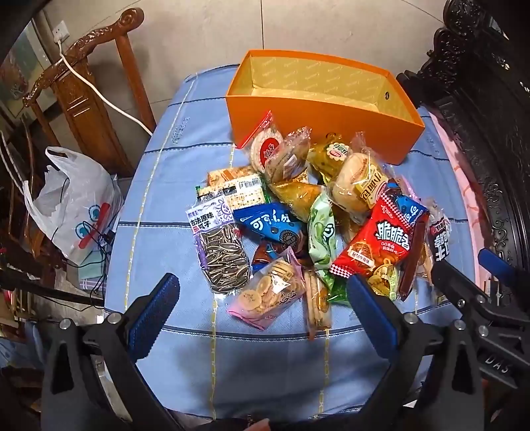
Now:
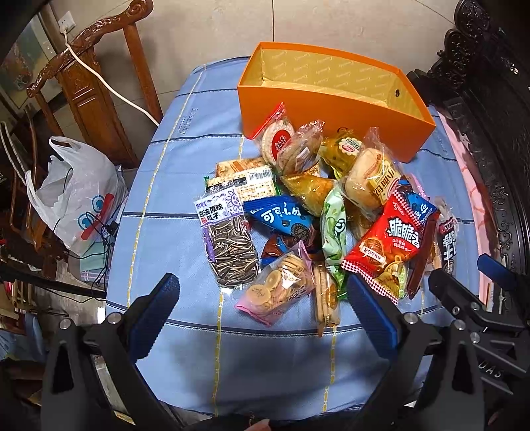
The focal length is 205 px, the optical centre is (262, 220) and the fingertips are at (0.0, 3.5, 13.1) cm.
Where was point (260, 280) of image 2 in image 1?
[252, 286]
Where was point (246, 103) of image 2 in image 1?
[235, 113]
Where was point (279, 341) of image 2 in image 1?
[272, 345]
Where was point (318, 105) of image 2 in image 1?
[307, 112]
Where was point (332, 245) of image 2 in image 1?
[320, 250]
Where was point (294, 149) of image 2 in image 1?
[281, 157]
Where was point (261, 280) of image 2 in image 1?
[253, 286]
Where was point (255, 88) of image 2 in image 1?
[243, 97]
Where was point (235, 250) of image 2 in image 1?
[227, 257]
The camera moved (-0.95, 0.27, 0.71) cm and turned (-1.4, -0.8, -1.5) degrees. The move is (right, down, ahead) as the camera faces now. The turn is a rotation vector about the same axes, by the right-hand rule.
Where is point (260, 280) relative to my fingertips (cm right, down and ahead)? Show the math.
Same point in image 1: (252, 286)
Lens distortion: small
Without the rotation = (252, 286) rotated by (1.4, 0.8, 1.5) degrees = (253, 280)
Parallax in x = 253 - 260 = -7 px, too small to triangulate
Depth by eye ~ 23.3 cm
Right of the camera ~ -0.2 cm
Down from the camera ~ 7.1 cm
Offset = (right, down, depth) - fingertips = (-0.2, 7.1, 23.3) - (0.0, 3.5, 13.1) = (-0.2, 3.6, 10.2) cm
Is that point where the fingertips would close? no
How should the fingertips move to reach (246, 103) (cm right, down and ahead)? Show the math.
Same point in image 1: (235, 113)
Lens distortion: too large to triangulate
Depth by eye ~ 28.1 cm
Right of the camera ~ -2.5 cm
Down from the camera ~ -18.1 cm
Offset = (right, down, depth) - fingertips = (-2.5, -18.1, 28.1) - (0.0, 3.5, 13.1) = (-2.5, -21.6, 15.0) cm
Is that point where the fingertips would close? no
